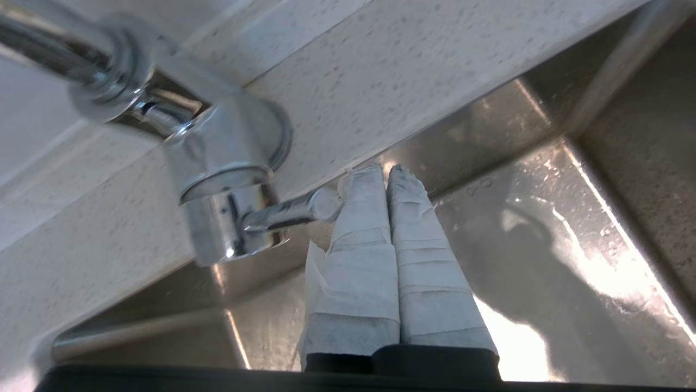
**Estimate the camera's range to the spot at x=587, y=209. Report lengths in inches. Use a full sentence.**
From where the picture was taken, the spot at x=587, y=209 is about 14.9 inches away.

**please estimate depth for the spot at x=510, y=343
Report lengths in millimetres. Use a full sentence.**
The spot at x=510, y=343 sits 385 millimetres from the camera.

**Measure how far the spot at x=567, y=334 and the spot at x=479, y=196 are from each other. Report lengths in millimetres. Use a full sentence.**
The segment joining the spot at x=567, y=334 and the spot at x=479, y=196 has a length of 172 millimetres.

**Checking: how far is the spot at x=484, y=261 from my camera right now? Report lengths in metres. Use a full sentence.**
From the lens, the spot at x=484, y=261 is about 0.406 metres away.

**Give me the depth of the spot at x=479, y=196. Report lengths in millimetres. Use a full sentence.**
Relative to the camera, the spot at x=479, y=196 sits at a depth of 419 millimetres.

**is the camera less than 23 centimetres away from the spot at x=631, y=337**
no

